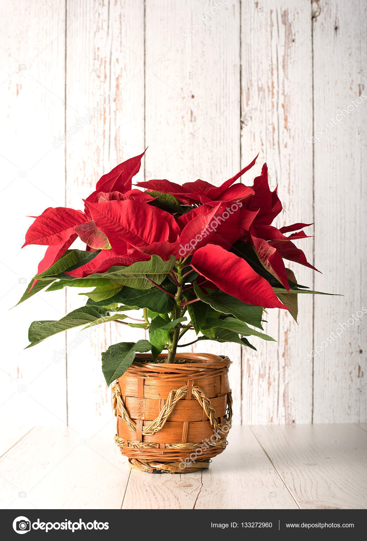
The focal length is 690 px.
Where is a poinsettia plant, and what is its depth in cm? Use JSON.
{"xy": [169, 261], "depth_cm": 77.0}
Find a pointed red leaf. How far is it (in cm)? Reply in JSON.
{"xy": [234, 276], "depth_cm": 75.9}
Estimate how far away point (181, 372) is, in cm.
85.7
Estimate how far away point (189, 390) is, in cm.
85.7
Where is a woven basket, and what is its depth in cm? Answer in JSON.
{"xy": [173, 411], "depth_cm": 85.4}
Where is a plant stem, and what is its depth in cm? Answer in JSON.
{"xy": [176, 316], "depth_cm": 85.5}
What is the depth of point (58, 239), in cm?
82.8
